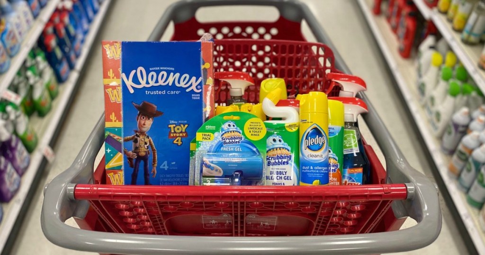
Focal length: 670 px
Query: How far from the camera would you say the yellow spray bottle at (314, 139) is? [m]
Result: 1.107m
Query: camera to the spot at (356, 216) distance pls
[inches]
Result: 42.5in
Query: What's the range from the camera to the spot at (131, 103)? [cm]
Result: 111.6cm
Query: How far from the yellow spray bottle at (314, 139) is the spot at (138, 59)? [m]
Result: 0.320m
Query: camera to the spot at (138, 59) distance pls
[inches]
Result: 43.5in
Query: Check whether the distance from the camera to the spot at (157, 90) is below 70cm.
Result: nope
